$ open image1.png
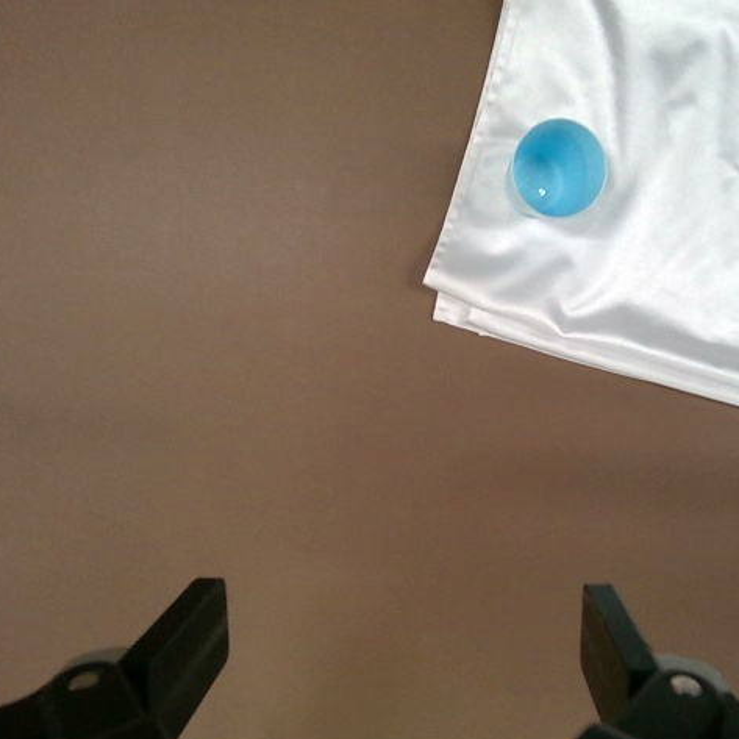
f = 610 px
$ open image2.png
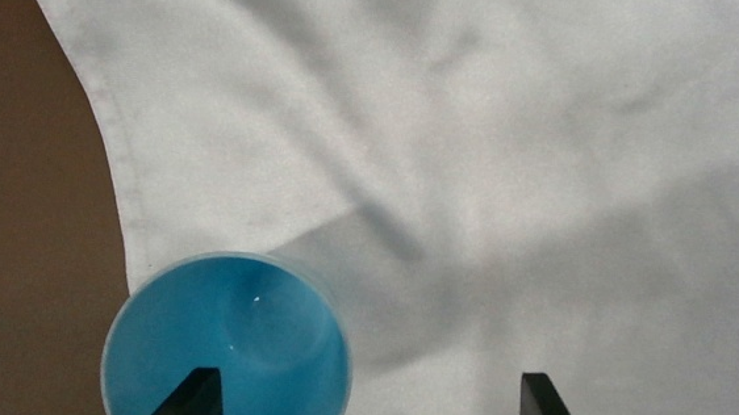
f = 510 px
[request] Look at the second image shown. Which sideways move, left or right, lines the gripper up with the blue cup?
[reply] left
